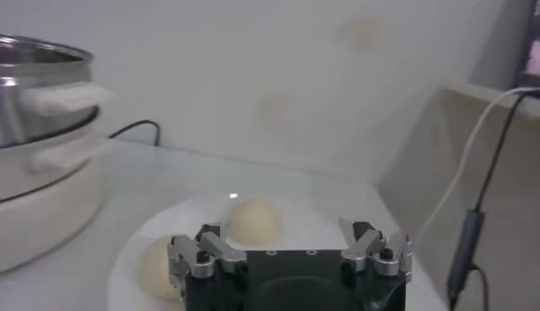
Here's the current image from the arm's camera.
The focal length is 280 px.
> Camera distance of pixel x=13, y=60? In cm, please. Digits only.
40.4
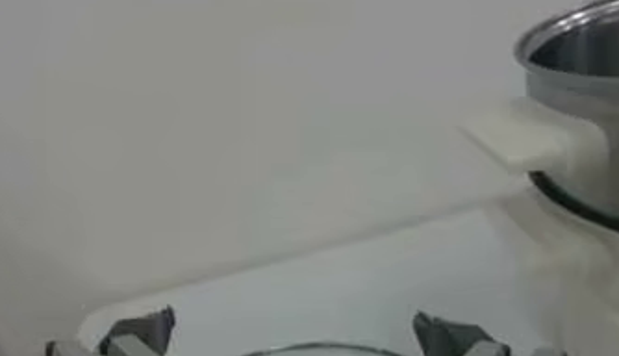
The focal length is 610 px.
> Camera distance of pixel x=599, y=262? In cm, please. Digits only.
30.6
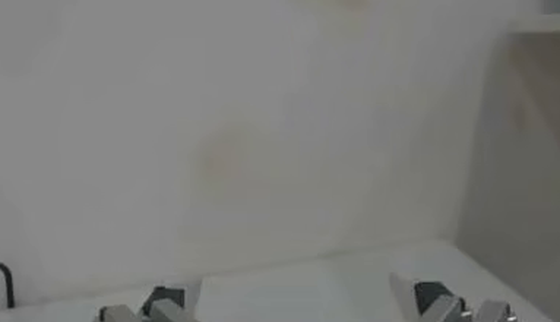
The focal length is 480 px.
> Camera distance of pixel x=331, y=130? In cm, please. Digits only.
57.1
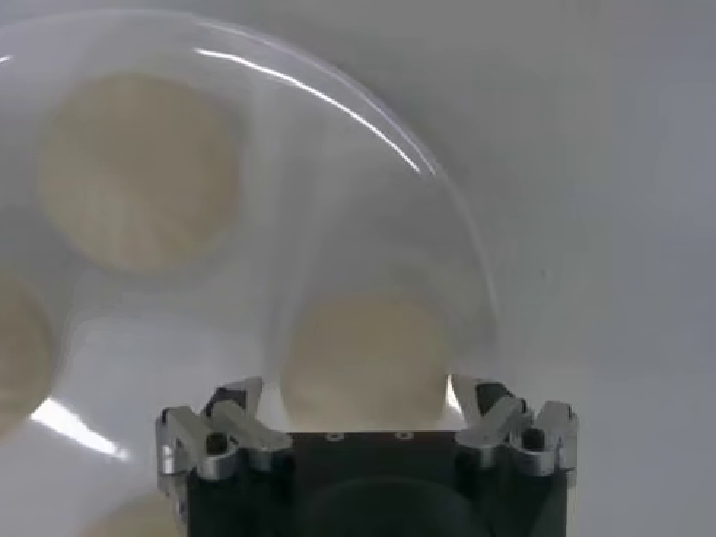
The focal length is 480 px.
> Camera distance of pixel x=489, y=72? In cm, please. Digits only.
26.3
